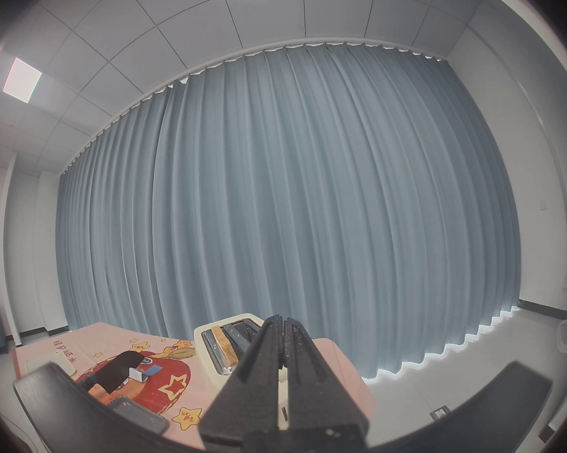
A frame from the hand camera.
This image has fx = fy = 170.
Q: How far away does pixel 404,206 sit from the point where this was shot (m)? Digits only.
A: 0.92
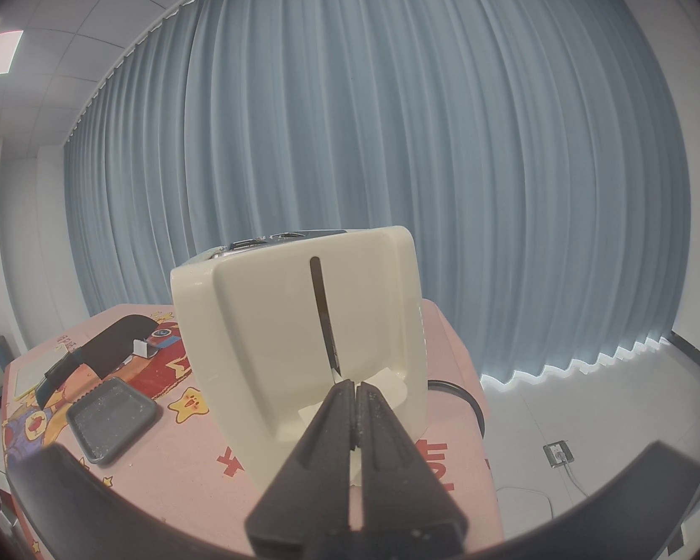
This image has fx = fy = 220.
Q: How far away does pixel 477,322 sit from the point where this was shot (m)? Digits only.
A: 0.92
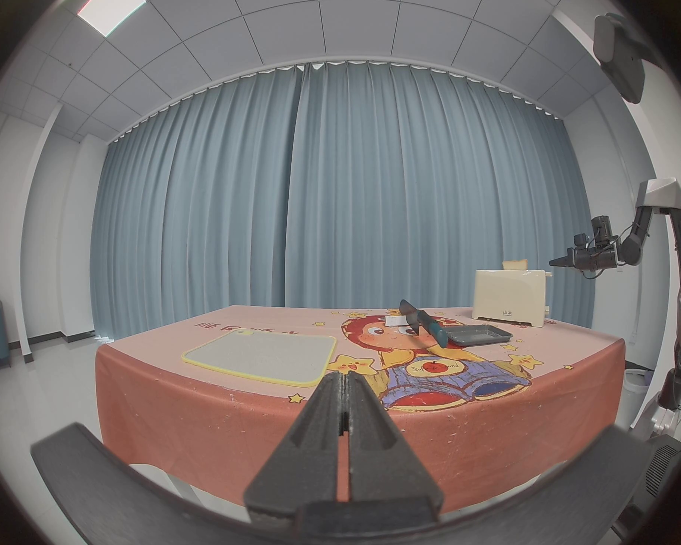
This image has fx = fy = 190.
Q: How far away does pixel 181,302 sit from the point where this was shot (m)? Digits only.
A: 1.32
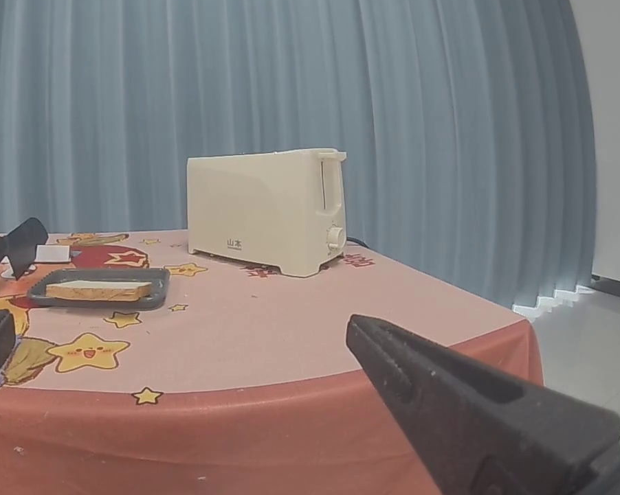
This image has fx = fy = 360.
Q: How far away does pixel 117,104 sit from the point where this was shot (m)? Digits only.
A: 1.02
